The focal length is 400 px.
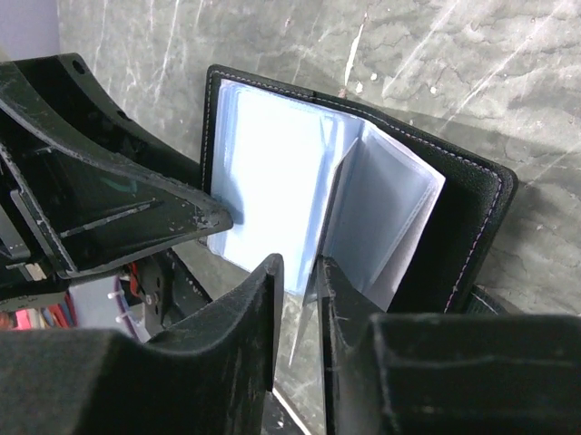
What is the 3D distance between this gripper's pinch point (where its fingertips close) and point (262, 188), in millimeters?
51

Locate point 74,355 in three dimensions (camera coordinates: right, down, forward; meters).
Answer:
(-0.018, 0.011, 0.033)

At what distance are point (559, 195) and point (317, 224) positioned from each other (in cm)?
8.9

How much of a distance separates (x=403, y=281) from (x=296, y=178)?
0.204 ft

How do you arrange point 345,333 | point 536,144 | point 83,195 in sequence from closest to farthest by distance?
point 345,333
point 536,144
point 83,195

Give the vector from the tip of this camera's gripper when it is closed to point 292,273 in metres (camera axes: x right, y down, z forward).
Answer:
(-0.003, 0.008, 0.035)

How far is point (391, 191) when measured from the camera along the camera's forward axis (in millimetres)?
146

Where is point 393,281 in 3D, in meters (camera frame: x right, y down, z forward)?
(0.041, 0.025, 0.153)

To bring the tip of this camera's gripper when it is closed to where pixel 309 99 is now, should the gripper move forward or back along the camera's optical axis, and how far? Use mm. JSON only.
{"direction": "forward", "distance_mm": 20}

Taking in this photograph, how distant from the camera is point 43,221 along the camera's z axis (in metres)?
0.19

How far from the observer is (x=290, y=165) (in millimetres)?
172

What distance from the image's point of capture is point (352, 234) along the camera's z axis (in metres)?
0.17

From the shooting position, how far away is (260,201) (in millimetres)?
190

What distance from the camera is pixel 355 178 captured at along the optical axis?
0.16 m

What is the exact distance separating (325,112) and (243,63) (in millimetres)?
98

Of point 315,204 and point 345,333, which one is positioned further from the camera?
point 315,204

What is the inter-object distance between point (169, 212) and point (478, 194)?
146 mm

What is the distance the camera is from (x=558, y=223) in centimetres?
11.8

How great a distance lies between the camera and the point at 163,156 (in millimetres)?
220

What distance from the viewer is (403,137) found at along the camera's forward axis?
144mm

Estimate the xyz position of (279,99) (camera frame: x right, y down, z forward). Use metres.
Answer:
(-0.005, -0.050, 0.167)

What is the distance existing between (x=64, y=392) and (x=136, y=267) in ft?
1.33

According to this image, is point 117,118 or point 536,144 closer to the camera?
point 536,144

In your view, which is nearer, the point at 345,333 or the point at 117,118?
the point at 345,333

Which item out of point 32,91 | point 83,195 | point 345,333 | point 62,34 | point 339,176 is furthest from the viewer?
point 62,34

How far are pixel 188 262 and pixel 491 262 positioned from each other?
25.9 centimetres

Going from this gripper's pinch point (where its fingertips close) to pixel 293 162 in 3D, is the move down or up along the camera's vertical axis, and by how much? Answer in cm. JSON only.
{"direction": "up", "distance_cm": 4.2}
